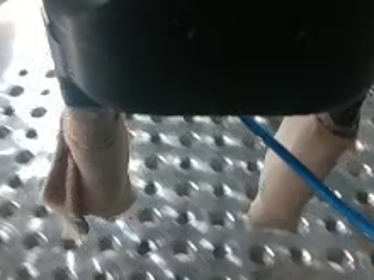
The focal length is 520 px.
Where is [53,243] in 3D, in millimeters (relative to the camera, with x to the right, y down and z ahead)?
(-51, 39, 193)

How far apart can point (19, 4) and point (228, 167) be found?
17.2 cm

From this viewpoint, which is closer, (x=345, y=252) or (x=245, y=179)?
(x=345, y=252)

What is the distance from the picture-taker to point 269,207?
0.159 metres

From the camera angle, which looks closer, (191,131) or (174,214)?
(174,214)

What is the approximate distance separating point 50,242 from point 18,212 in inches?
0.80

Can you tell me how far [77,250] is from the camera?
191 mm

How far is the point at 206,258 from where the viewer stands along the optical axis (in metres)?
0.188

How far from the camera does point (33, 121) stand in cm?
23.9

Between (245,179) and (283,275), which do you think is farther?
(245,179)

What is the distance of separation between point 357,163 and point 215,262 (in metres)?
0.078

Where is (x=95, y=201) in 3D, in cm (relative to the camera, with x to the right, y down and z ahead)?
(-2.6, 1.8, 14.8)

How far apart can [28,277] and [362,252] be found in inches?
4.81

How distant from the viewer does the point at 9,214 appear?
0.203 m

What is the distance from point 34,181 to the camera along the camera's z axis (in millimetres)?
214

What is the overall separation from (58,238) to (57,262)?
1.0 centimetres

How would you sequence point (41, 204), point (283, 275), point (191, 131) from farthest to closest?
point (191, 131)
point (41, 204)
point (283, 275)

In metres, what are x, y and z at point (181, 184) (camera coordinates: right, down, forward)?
(-0.002, 0.018, 0.213)

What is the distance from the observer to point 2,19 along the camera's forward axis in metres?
0.295

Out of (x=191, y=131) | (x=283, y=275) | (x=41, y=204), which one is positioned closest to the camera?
(x=283, y=275)

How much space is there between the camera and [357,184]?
21.2 cm

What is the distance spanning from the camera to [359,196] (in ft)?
0.682

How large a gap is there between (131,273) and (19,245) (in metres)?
0.045
